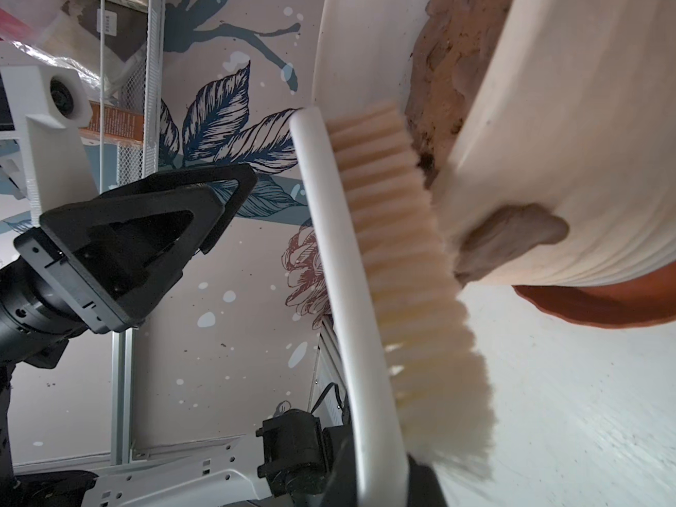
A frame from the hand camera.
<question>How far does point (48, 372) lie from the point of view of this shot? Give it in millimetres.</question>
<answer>672 millimetres.</answer>
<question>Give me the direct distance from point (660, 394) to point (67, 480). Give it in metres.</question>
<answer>0.570 metres.</answer>
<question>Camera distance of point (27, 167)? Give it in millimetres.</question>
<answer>214 millimetres.</answer>
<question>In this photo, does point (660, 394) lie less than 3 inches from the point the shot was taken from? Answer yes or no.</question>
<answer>No.</answer>
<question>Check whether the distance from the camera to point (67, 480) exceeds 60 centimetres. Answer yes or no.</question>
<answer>No.</answer>
